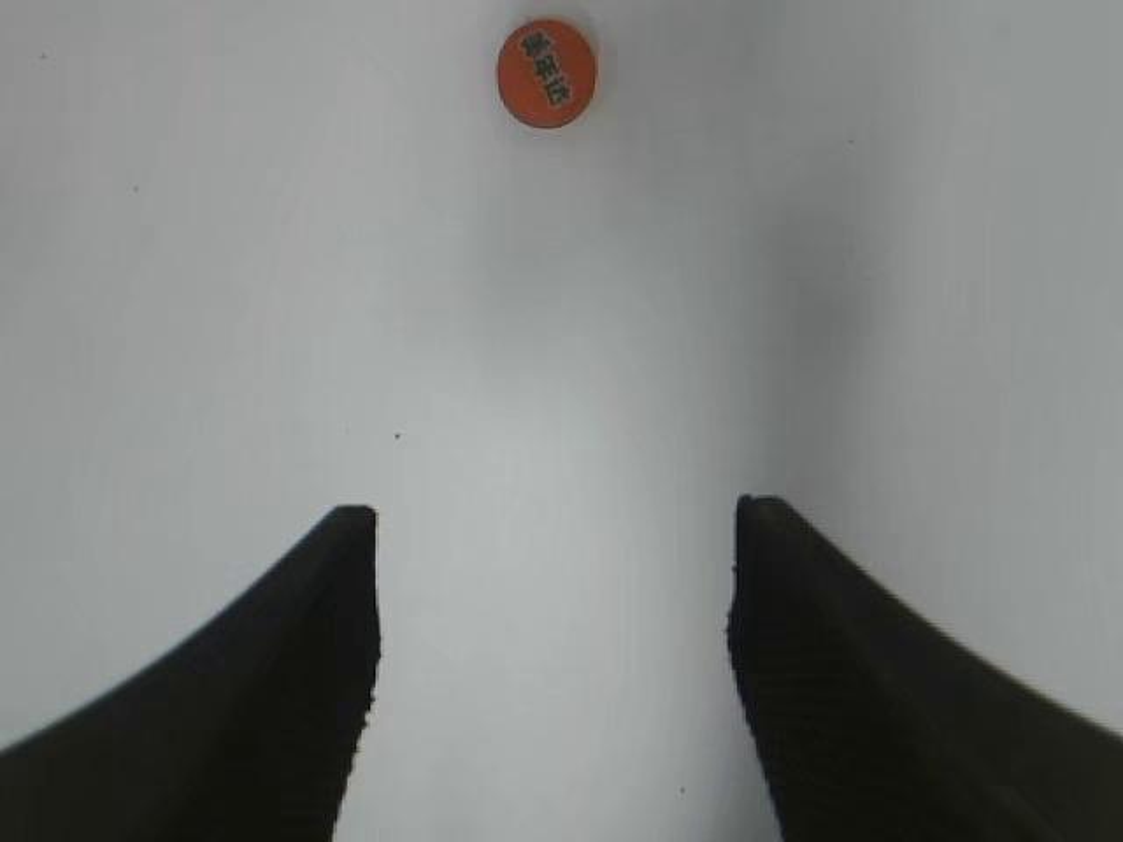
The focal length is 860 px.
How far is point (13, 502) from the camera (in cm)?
28.3
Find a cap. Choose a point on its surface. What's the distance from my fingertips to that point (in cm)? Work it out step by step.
Where the fingertips would meet: pixel (557, 569), depth ≈ 12.1 cm
Cap: pixel (546, 74), depth ≈ 24.6 cm
Ahead = object depth − fingertip depth = 24.6 − 12.1 = 12.5 cm
Right of the fingertips ≈ -0.4 cm
Down from the fingertips ≈ -11.5 cm
Distance = √(ahead² + right² + down²) = √(12.5² + (-0.4)² + (-11.5)²) = 17.0 cm
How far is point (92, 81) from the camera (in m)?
0.26
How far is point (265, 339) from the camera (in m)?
0.27
